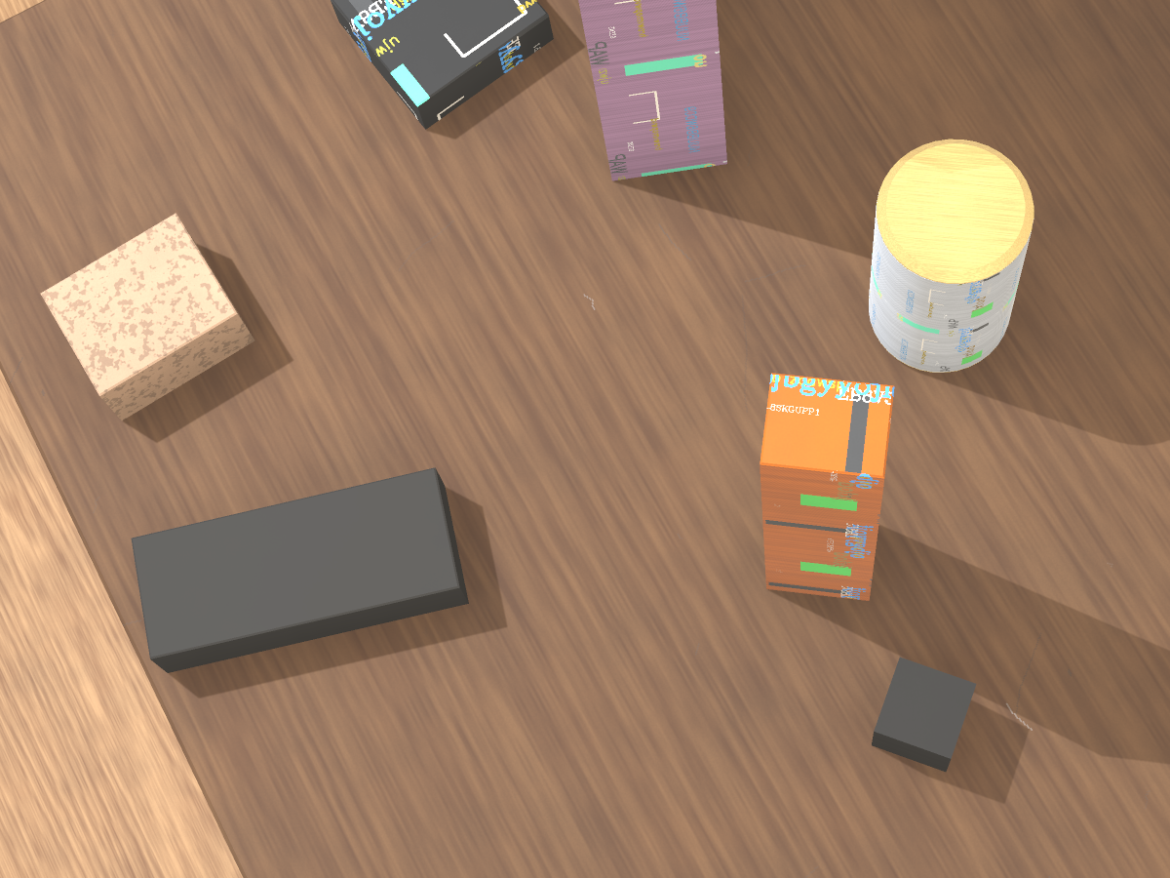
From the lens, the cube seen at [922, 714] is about 100 centimeters away.
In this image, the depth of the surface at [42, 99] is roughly 117 centimeters.
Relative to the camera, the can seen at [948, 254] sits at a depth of 97 centimeters.
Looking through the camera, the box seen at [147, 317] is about 108 centimeters away.
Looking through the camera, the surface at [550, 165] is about 113 centimeters away.
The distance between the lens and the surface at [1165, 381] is 107 centimeters.
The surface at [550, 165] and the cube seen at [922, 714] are 33 centimeters apart.
